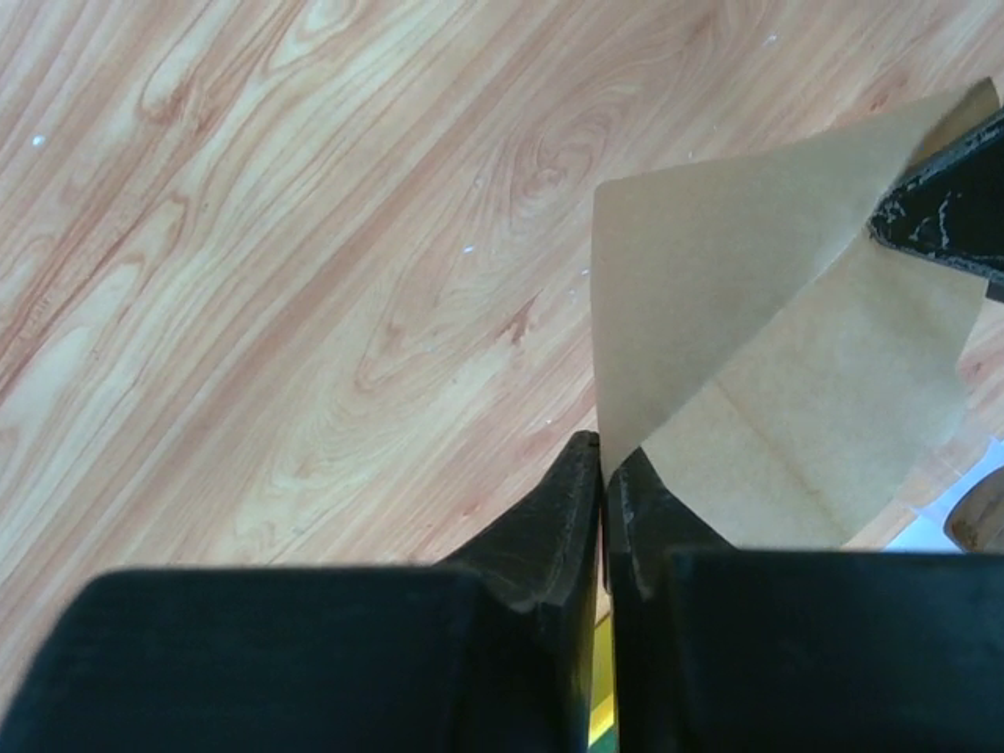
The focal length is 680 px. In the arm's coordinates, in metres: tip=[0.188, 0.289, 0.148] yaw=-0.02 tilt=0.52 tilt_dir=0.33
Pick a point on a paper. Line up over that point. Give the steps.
Paper: pixel (778, 330)
Where the gripper would land: (410, 211)
Error right in the image ≈ 0.055 m
Error up in the image ≈ 0.014 m, after correcting for the viewing angle (in raw pixels, the point is below the landing spot)
Image right, in the arm's axes = (cos(yaw), sin(yaw)) = (cos(-0.02), sin(-0.02)) = (1.000, -0.020)
Image up, in the arm's axes = (-sin(yaw), cos(yaw)) = (0.020, 1.000)
Move = error right × image right + error up × image up = 0.055 × (1.000, -0.020) + 0.014 × (0.020, 1.000) = (0.055, 0.013) m
Target = tip + move = (0.188, 0.289) + (0.055, 0.013) = (0.243, 0.302) m
Distance to move = √(0.055² + 0.013²) = 0.057 m
Lined up before moving (within 0.02 m)? 0.057 ≥ 0.02, so no
